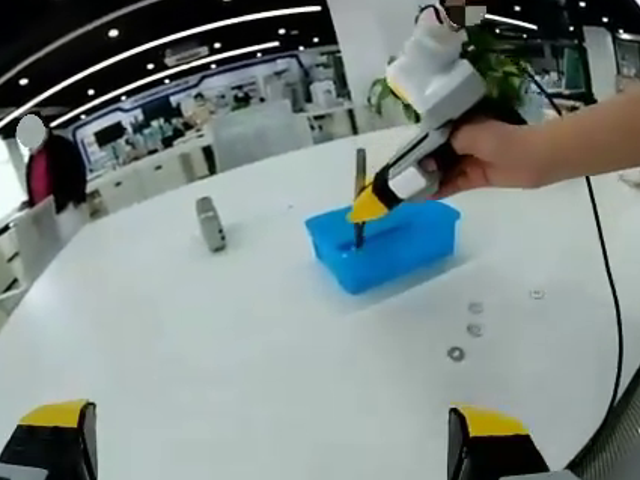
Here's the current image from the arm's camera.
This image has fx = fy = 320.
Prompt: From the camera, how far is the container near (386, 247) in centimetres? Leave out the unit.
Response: 33.9

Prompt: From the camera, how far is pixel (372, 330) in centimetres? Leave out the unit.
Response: 29.6

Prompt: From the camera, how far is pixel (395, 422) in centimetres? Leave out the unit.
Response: 20.4

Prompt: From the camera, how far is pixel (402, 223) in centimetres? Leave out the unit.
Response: 46.3

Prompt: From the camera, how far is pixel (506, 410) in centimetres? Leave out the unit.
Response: 18.6

